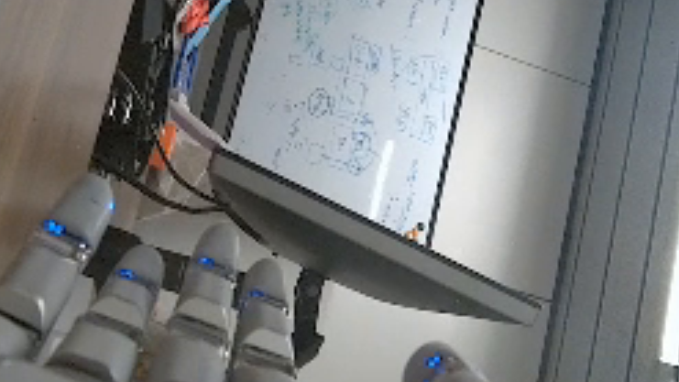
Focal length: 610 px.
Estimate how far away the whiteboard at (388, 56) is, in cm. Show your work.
Actual size ≈ 72.8 cm
Endpoints: (259, 24), (462, 75)
Size in pixels = √((462 − 259)² + (75 − 24)²) = 209 px
Depth = focal length × actual size / size in pixels = 610 × 72.8 / 209 = 212.5 cm
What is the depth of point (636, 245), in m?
2.077
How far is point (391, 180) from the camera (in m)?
2.123
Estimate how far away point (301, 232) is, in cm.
64.0
